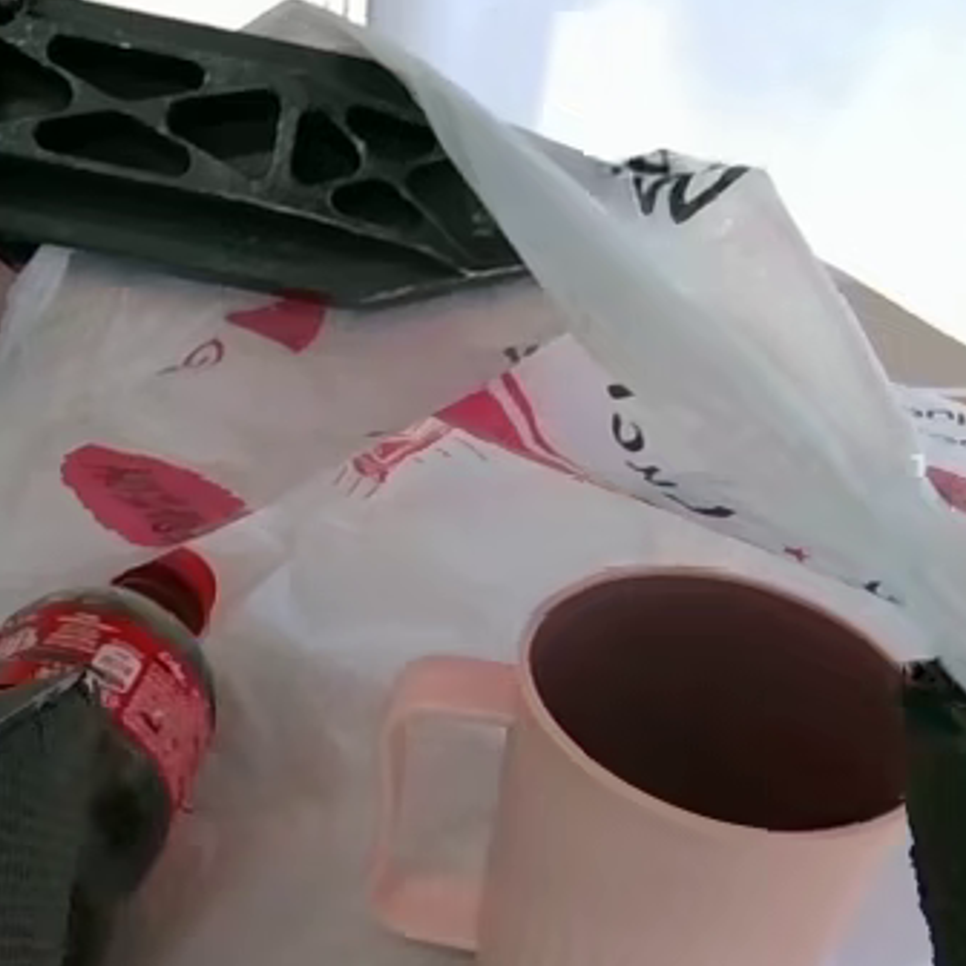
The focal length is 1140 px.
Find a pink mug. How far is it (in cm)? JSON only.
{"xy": [723, 901], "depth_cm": 18.3}
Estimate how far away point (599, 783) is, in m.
0.181
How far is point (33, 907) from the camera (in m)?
0.083
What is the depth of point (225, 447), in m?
0.138
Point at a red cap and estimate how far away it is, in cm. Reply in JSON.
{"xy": [179, 579], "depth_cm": 32.2}
